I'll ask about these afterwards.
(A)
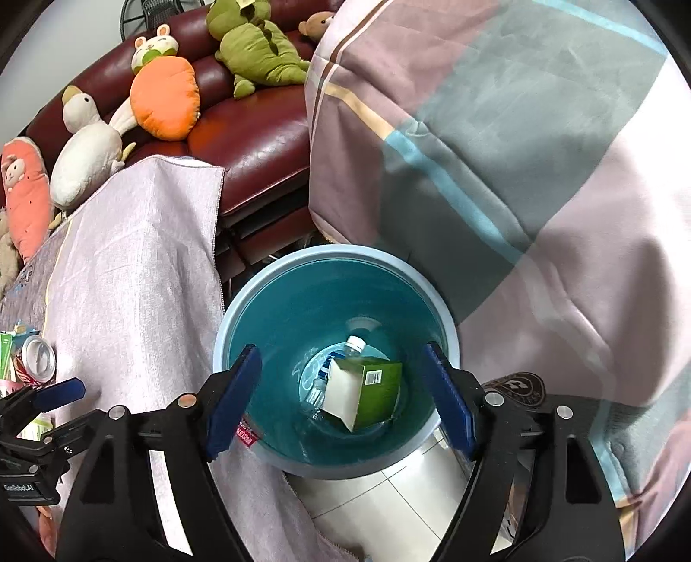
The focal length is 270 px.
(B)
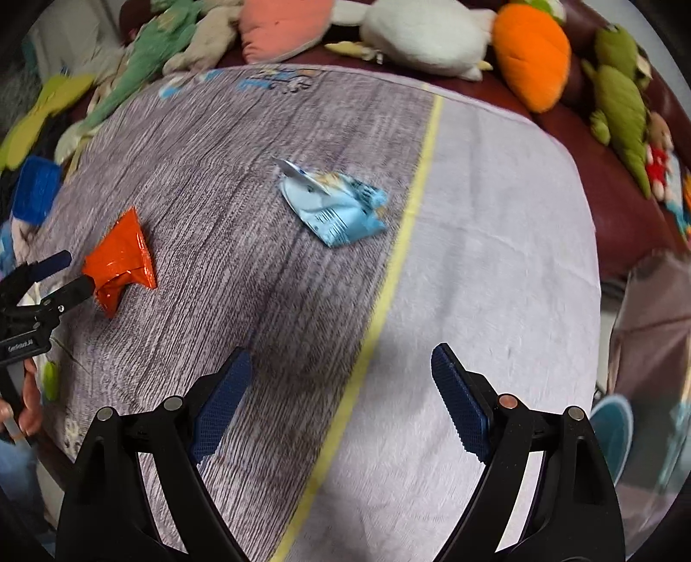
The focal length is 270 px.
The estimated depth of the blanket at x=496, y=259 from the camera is 21.3 cm.
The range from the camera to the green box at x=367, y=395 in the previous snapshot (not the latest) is 31.6 cm.
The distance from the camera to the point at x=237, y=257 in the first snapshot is 63.2 cm.
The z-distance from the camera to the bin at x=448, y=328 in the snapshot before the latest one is 22.6 cm.
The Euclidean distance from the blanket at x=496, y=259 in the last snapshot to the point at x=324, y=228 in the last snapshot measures 15.6 cm.
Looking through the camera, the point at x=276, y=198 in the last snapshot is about 24.0 cm away.
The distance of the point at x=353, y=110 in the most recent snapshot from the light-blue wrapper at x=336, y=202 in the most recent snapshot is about 17.4 cm.
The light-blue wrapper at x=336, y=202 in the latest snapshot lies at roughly 20.2 cm from the camera.
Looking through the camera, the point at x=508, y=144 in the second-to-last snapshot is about 11.9 cm away.
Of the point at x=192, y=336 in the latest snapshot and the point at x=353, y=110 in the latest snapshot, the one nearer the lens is the point at x=192, y=336 in the latest snapshot.
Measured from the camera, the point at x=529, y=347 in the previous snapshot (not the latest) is 13.7 cm away.
